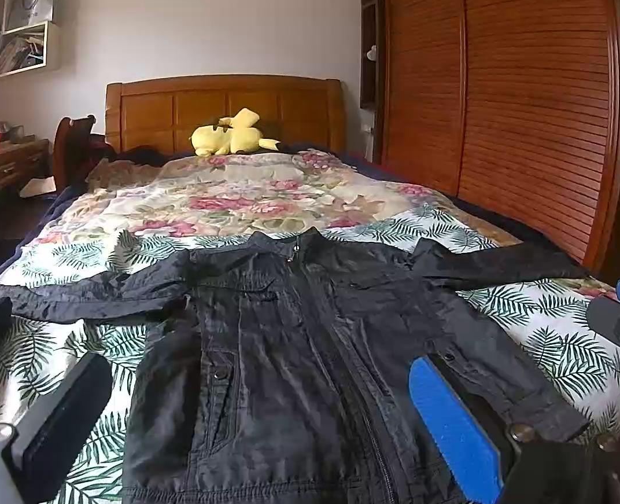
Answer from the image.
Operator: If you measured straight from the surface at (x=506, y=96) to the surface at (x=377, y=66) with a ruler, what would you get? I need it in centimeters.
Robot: 95.1
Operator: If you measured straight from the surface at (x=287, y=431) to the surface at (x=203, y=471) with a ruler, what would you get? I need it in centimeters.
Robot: 8.7
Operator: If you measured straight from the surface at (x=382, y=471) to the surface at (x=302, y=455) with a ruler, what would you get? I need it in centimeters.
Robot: 8.1
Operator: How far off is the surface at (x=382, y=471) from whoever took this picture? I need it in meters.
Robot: 0.284
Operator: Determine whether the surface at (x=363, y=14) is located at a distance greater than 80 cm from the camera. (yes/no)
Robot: yes
